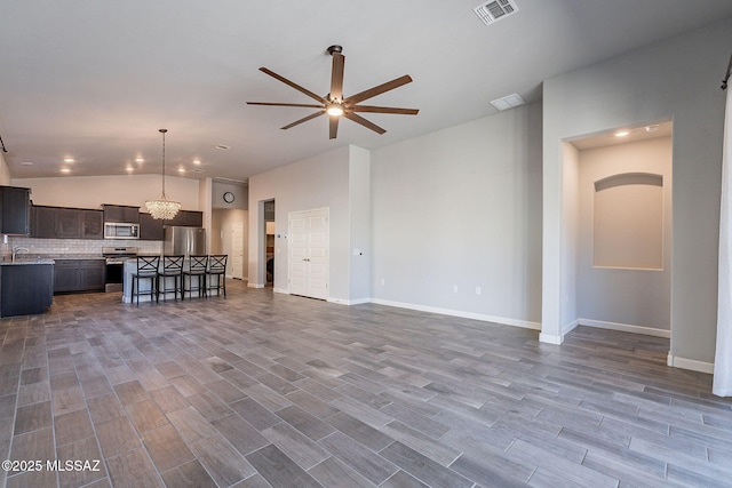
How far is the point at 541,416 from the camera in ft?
7.77

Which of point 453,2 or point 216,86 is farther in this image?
point 216,86

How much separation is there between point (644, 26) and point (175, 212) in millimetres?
8155

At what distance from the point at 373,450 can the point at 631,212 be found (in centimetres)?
529

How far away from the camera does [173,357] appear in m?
3.57

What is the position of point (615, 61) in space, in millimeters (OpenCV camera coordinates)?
(2778, -2034, 3684)

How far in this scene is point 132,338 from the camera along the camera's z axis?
4254 millimetres

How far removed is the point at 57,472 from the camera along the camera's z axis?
174 centimetres

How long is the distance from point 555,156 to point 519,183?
0.91 metres

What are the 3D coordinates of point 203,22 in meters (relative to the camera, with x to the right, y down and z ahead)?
(-1.41, -1.93, 2.88)

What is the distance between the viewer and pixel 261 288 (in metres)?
9.51

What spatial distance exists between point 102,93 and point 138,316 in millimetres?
3562

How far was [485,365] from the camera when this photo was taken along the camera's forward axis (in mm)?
3375

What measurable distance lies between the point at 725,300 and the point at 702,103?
6.25 feet

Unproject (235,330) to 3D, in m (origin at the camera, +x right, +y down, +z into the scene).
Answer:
(-1.86, 1.23, 4.70)

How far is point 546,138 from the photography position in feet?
13.7

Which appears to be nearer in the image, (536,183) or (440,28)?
(440,28)

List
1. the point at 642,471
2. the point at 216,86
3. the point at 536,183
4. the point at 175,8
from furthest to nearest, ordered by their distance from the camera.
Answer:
the point at 536,183 → the point at 216,86 → the point at 175,8 → the point at 642,471

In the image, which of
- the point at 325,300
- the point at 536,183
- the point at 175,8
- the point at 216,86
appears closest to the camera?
the point at 175,8

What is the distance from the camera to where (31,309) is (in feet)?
18.5

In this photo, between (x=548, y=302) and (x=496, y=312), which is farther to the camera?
(x=496, y=312)

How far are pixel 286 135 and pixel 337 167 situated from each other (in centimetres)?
140

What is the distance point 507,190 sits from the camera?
16.9 feet
